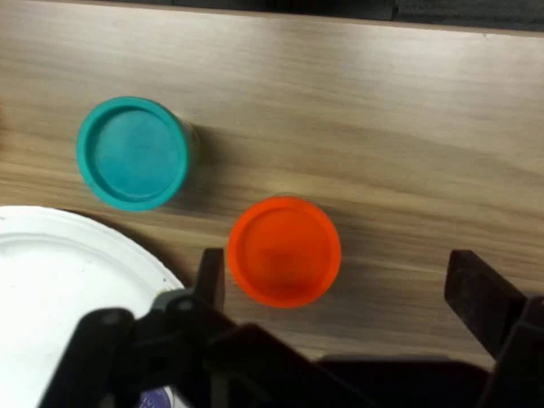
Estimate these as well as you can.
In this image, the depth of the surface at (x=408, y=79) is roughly 21.9 centimetres.
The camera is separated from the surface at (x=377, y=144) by 22.6 centimetres.
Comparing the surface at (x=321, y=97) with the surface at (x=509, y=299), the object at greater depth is the surface at (x=321, y=97).
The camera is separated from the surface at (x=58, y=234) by 22.8 centimetres.
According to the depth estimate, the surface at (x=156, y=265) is 22.7 centimetres from the camera.
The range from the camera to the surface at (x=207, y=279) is 13.0 centimetres.
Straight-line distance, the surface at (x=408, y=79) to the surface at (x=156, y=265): 16.7 centimetres.
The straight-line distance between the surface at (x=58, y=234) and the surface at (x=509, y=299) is 21.5 centimetres.
